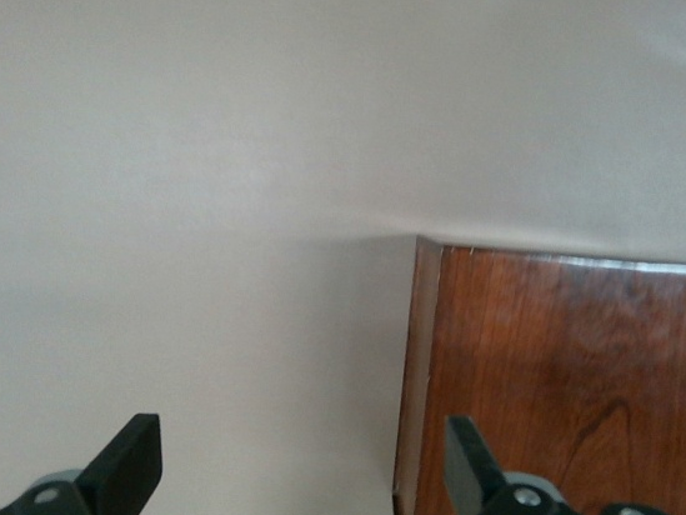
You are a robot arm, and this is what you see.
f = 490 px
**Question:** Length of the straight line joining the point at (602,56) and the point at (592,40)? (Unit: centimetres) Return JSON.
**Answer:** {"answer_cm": 2}

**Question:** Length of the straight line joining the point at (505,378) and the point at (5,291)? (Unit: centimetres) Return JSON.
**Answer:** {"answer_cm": 64}

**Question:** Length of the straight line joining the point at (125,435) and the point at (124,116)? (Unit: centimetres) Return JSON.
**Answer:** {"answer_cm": 57}

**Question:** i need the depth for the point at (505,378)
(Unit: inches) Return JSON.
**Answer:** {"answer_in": 16}

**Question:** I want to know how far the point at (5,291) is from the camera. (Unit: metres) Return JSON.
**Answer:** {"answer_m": 0.64}

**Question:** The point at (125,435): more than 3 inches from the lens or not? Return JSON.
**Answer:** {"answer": true}

